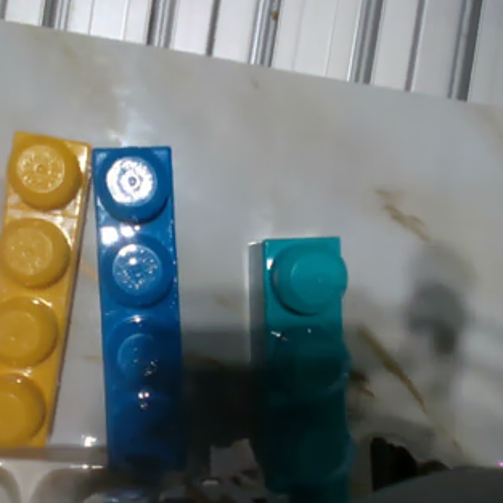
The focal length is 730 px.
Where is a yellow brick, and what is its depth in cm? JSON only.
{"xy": [45, 174], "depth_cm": 27.9}
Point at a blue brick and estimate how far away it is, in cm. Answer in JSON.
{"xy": [132, 171], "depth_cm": 26.6}
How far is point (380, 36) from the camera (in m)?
0.33
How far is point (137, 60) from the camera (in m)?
0.32
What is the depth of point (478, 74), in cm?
33.1
